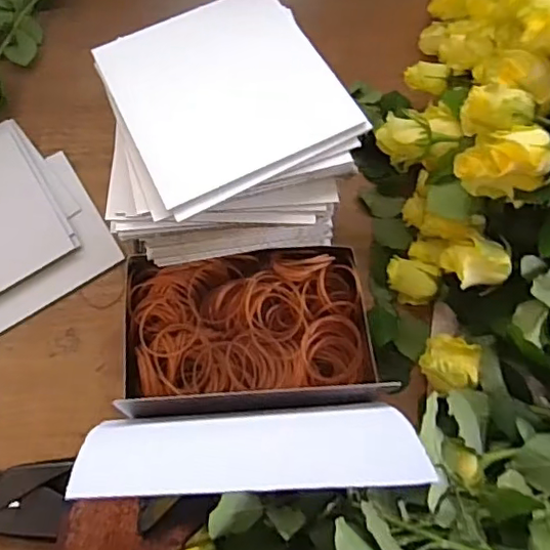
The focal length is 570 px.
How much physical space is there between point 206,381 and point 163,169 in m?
0.208

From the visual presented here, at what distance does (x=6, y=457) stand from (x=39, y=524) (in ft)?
0.221

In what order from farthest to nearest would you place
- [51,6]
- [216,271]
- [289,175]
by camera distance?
[51,6] → [216,271] → [289,175]

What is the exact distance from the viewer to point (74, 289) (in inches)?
23.30

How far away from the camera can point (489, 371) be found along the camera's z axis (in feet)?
1.847

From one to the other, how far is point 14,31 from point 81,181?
0.227m

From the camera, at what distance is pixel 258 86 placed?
417 millimetres

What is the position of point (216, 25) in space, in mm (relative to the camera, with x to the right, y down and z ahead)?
(-49, -202, 425)

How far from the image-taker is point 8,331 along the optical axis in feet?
1.886

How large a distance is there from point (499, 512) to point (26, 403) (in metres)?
0.415

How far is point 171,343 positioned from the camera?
1.649 ft

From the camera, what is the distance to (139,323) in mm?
514

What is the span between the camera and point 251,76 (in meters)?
0.418

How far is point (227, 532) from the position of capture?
1.579 feet

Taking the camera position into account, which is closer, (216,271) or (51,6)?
(216,271)

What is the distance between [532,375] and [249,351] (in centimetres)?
27.4

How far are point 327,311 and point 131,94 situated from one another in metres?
0.255

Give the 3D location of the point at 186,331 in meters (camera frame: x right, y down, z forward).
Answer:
(-0.082, 0.043, 0.511)

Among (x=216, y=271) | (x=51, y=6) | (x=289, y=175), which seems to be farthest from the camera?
(x=51, y=6)

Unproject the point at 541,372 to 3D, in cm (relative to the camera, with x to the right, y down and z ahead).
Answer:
(23.5, 7.7, 59.7)

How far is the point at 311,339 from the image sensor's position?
1.704 ft

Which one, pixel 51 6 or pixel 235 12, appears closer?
pixel 235 12

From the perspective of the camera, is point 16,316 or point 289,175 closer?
point 289,175
